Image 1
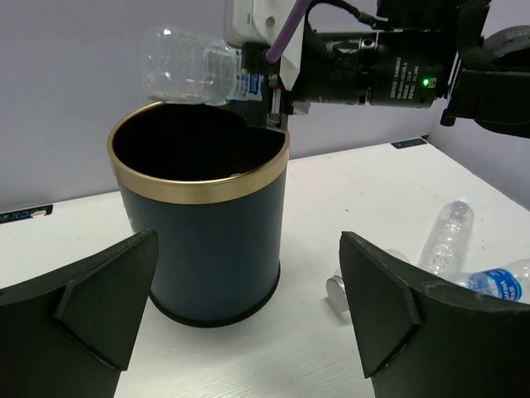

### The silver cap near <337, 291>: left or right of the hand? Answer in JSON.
{"answer": "right"}

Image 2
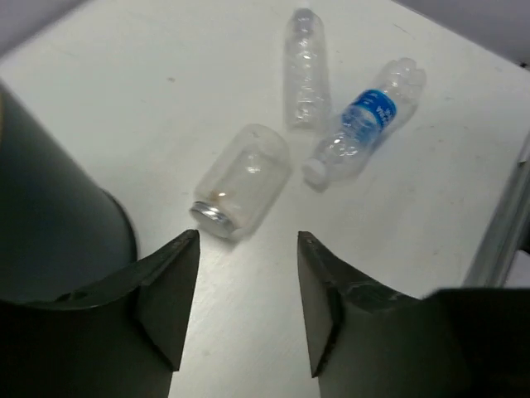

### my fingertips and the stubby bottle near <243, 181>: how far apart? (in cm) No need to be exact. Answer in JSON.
{"answer_cm": 27}

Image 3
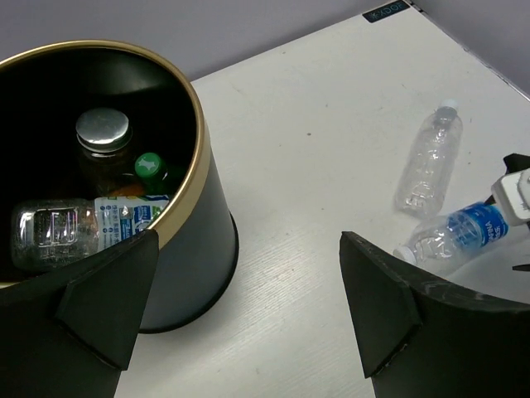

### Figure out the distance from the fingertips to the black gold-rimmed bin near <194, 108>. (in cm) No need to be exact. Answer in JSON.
{"answer_cm": 15}

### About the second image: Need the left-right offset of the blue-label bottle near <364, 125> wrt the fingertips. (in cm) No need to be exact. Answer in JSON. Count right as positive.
{"right_cm": 14}

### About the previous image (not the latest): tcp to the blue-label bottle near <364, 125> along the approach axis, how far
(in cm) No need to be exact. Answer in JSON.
{"answer_cm": 27}

